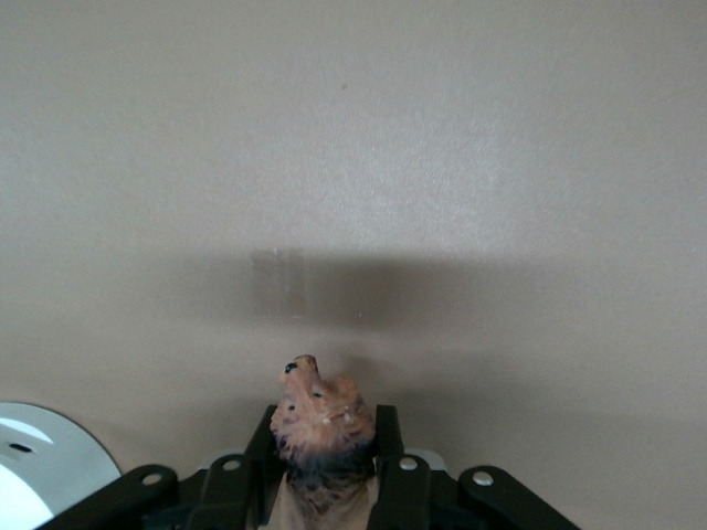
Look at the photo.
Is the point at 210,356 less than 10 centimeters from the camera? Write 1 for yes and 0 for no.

0

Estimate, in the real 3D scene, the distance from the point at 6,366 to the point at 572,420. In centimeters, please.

25.3 centimeters

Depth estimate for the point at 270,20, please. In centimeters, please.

17.4 centimeters

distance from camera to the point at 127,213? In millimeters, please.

185 millimeters

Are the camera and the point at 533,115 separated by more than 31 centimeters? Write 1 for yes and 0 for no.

0

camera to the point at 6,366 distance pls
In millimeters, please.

194 millimeters

